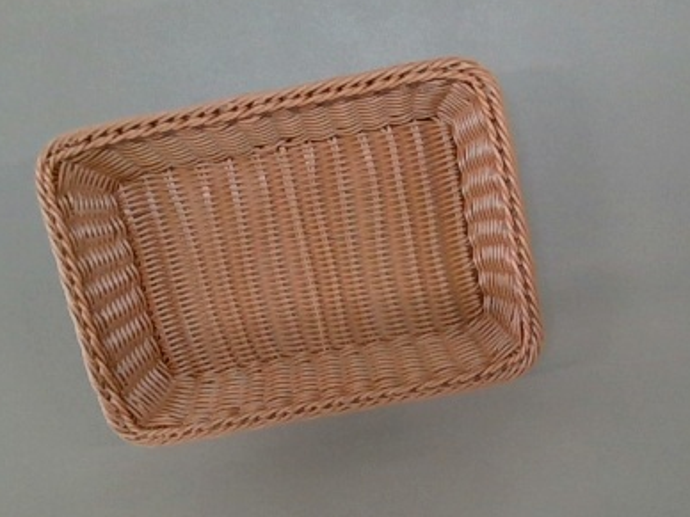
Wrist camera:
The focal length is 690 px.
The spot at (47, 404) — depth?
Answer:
The estimated depth of the spot at (47, 404) from the camera is 0.596 m.
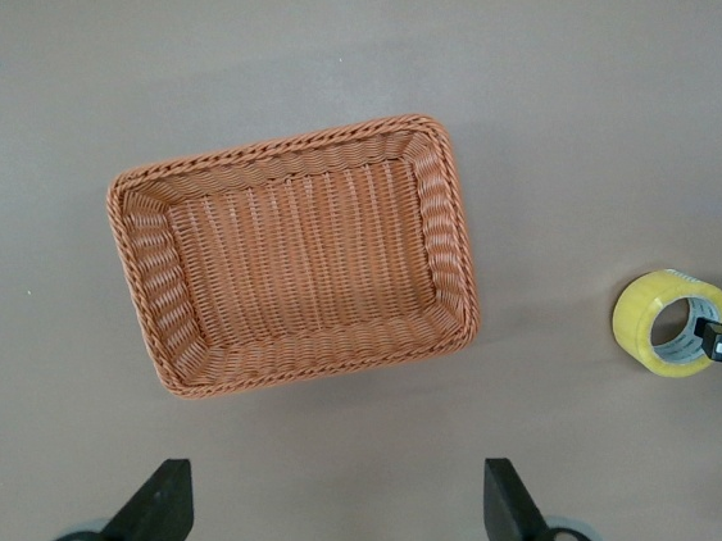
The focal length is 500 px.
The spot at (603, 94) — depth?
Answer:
The estimated depth of the spot at (603, 94) from the camera is 0.525 m.
